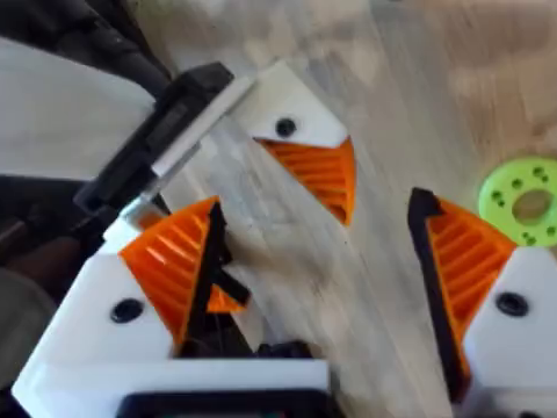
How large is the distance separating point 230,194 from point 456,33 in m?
0.260

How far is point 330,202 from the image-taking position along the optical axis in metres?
0.251

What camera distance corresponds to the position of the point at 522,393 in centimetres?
9.0

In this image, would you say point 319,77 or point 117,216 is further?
point 319,77

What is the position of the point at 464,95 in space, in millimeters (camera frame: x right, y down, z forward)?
(163, -99, 360)

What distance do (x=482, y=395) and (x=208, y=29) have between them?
380 mm

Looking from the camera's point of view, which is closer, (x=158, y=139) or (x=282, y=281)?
(x=158, y=139)

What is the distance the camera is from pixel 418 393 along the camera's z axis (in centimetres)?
48.4

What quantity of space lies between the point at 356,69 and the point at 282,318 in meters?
0.284

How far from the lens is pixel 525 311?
10.6cm

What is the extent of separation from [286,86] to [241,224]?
9.80 inches

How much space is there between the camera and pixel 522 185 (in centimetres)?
35.7

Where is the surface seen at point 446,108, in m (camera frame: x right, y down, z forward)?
(0.149, -0.090, 0.368)

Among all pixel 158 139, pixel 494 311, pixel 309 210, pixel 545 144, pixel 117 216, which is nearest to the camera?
pixel 494 311

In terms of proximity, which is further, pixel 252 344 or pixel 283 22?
pixel 252 344

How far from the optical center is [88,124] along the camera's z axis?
0.651ft

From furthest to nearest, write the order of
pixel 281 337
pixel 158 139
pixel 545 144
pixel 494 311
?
pixel 281 337, pixel 545 144, pixel 158 139, pixel 494 311

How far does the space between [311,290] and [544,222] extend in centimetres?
23.9

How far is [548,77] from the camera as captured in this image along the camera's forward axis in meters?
0.340

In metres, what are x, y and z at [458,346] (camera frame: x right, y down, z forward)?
(0.044, 0.034, 0.102)

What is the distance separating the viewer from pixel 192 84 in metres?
0.215

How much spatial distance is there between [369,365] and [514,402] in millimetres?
421

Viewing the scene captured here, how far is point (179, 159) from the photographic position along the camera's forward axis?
0.230 meters
